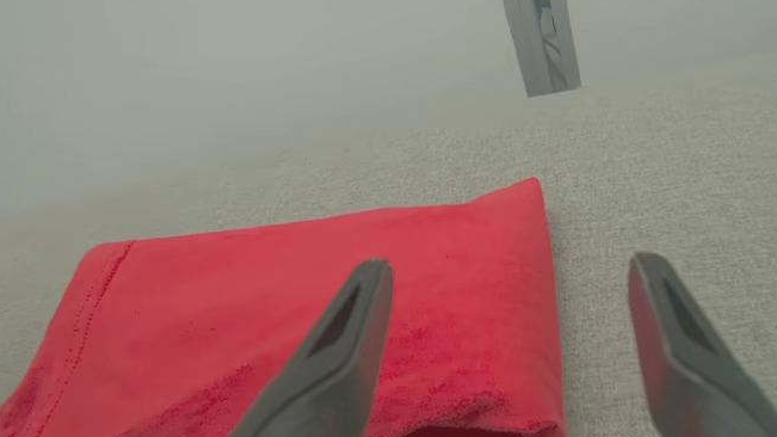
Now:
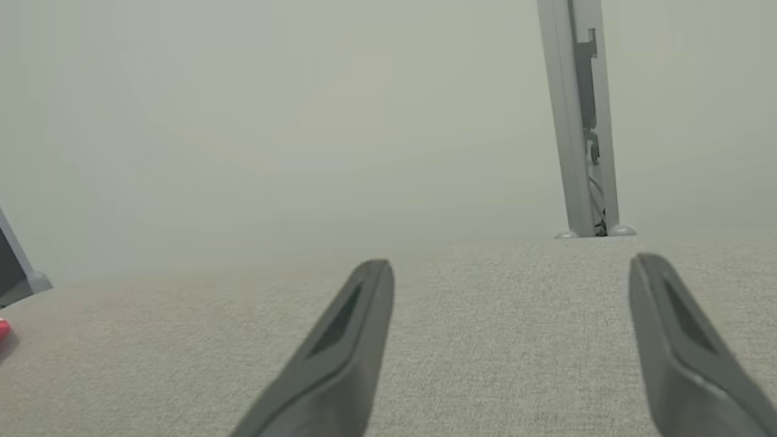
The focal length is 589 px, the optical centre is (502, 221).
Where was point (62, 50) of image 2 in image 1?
out of view
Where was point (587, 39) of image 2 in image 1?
out of view
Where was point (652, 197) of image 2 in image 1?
[614, 50]
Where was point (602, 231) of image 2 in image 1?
[564, 95]
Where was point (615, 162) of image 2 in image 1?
[570, 15]
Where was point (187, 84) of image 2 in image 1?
out of view
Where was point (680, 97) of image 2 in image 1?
out of view
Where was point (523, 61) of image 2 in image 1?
out of view
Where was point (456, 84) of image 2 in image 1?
out of view
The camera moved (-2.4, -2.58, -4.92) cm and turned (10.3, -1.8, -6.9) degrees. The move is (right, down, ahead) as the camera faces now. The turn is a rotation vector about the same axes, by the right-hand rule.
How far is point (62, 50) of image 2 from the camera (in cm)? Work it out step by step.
Match in image 1: out of view, so can't triangulate
Depth by eye ≈ 83.2 cm
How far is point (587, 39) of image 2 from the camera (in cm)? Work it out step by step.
Match in image 1: out of view, so can't triangulate
Depth by eye ≈ 70.1 cm
